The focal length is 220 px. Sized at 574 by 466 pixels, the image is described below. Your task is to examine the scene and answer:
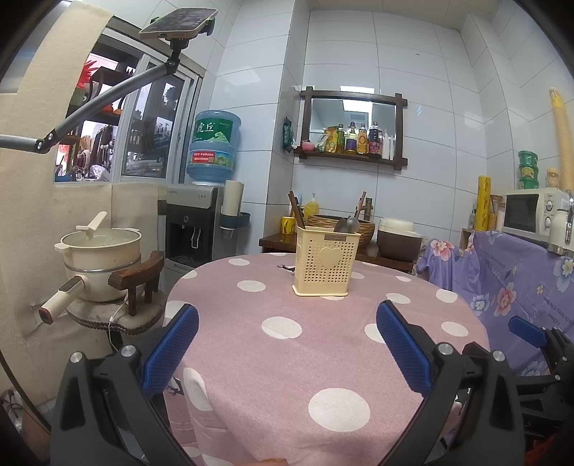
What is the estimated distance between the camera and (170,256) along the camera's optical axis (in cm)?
108.6

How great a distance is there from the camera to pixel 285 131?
119.4cm

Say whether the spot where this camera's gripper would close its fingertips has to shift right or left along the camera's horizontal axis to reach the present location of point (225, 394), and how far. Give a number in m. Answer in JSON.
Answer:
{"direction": "left", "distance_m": 0.069}

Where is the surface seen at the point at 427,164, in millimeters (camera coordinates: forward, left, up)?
(1216, -950, 523)

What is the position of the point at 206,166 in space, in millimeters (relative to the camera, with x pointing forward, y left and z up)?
(991, 399, 368)

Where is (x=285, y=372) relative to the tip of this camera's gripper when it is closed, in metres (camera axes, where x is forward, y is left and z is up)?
(0.116, 0.002, -0.135)

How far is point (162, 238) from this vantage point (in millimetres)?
1068

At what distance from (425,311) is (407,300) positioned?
2.80 inches

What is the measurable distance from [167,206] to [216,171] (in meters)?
0.323

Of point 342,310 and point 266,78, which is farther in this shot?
point 266,78

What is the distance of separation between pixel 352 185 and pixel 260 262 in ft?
3.149

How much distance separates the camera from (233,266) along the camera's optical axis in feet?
2.150

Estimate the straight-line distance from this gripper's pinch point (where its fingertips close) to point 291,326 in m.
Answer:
0.259

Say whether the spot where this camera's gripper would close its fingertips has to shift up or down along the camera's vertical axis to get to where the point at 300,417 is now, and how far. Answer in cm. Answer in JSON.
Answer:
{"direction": "down", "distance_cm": 15.0}

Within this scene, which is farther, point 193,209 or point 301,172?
point 301,172

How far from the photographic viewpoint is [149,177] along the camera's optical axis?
0.976 metres

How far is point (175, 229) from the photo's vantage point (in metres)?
1.060

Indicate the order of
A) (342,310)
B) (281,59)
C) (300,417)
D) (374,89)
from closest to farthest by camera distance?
(300,417)
(342,310)
(281,59)
(374,89)

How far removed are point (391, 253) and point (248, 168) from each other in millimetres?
883

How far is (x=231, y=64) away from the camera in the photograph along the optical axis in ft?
3.643

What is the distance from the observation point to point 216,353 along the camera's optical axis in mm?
266

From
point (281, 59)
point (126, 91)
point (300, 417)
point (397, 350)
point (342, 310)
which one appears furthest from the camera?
point (281, 59)

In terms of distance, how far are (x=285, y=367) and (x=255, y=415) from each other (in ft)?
0.301

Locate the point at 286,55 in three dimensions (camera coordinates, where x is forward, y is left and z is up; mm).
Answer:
(1022, 6, 1174)

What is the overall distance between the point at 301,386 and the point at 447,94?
75.78 inches

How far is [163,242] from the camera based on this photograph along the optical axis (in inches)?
42.41

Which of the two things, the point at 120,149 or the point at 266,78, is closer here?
the point at 120,149
